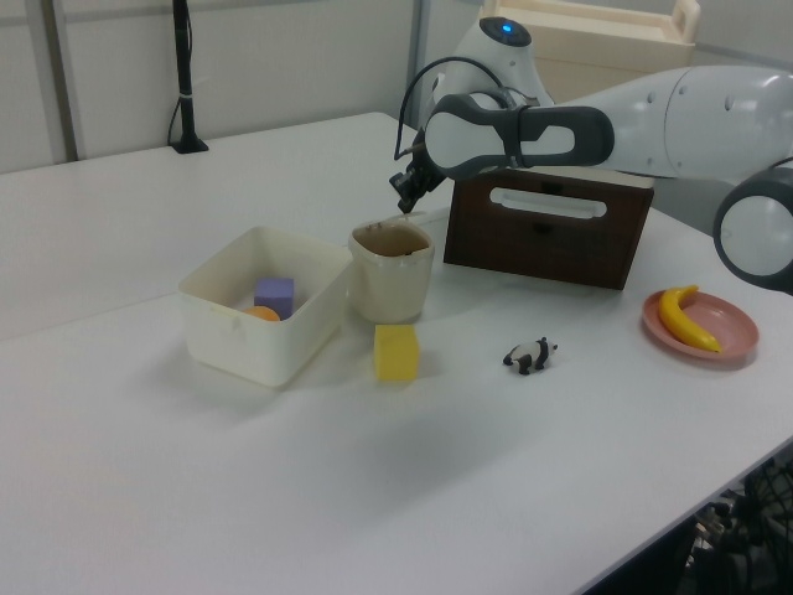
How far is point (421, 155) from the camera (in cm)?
108.1
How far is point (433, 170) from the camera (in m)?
1.090
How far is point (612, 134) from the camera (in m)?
0.757
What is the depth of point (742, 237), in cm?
62.6
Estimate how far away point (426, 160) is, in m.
1.080
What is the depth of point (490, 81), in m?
0.945
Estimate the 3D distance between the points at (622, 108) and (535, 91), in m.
0.197
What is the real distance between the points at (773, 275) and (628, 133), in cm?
21.0
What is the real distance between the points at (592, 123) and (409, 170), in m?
0.395
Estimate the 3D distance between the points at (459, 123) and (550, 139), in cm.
12.4
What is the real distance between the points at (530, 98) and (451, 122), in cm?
11.8
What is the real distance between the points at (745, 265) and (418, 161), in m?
0.552
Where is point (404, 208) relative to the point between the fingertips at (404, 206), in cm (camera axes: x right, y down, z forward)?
0.0, 0.6, -1.4
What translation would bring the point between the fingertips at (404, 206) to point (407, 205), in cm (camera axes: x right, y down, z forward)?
0.4, 0.0, -2.0
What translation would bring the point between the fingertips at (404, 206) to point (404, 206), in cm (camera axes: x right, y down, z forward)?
0.0, 0.3, -2.2
